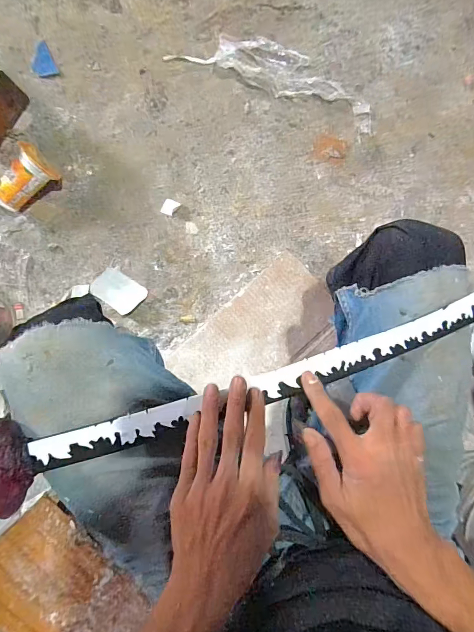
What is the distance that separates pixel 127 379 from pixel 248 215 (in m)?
0.410

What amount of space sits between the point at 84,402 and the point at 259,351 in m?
0.379

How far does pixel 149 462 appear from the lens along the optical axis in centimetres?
31.1

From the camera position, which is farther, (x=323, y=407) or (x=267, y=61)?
(x=267, y=61)

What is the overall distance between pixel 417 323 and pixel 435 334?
0.076ft

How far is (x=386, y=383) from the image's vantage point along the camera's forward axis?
0.376 meters

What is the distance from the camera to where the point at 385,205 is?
2.167 ft

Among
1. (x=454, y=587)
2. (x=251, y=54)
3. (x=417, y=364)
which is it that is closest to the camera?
(x=454, y=587)

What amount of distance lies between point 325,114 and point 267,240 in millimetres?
253

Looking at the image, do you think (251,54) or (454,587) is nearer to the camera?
(454,587)

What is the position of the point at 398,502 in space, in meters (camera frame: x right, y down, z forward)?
(0.129, 0.149, 0.285)

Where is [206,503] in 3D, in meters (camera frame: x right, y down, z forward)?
(-0.024, 0.147, 0.281)

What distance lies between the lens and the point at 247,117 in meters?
0.633

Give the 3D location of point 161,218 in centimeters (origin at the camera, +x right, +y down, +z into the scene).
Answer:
(-13.1, -16.9, 62.4)

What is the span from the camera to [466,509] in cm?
56.6

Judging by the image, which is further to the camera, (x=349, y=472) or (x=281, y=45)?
(x=281, y=45)

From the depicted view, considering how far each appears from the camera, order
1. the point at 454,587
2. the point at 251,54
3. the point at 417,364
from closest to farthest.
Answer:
the point at 454,587 → the point at 417,364 → the point at 251,54

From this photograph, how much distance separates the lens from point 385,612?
0.308 m

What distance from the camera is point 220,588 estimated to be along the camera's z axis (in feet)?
0.880

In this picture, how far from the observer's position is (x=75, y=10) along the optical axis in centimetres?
60.9

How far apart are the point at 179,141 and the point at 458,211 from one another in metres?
0.537

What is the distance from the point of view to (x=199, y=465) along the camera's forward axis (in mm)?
293

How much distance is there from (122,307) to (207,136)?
333 millimetres
